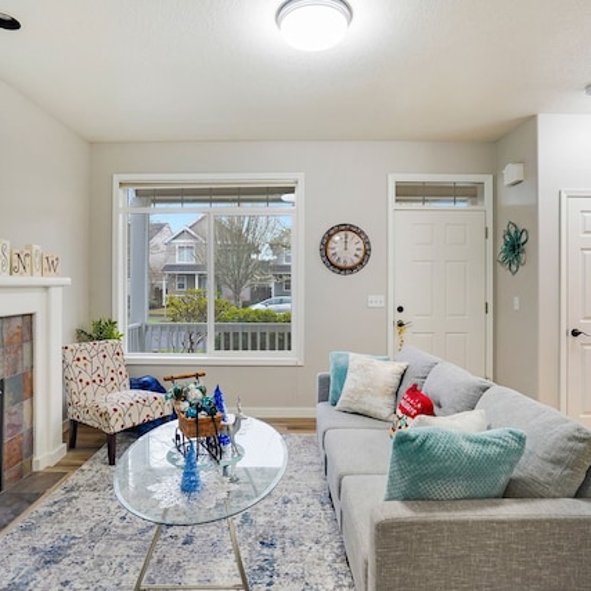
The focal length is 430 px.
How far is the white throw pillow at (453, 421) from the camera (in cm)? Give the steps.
Edge pixels: (411, 422), (488, 422)
Physical size ≈ 31.7 cm
Size in the image = 488 - 411 = 77 px
Depth = focal length × physical size / size in the image = 430 × 31.7 / 77 = 177.0 cm
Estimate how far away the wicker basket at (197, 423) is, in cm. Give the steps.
Edge pixels: (178, 424), (223, 426)
Physical size ≈ 22.4 cm
Size in the image = √((223 - 178)² + (426 - 424)²) = 45 px
Depth = focal length × physical size / size in the image = 430 × 22.4 / 45 = 214.0 cm
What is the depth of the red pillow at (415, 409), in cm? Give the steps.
Edge pixels: (390, 429), (434, 407)
Physical size ≈ 25.6 cm
Size in the image = √((434 - 390)² + (429 - 407)²) = 49 px
Depth = focal length × physical size / size in the image = 430 × 25.6 / 49 = 224.7 cm
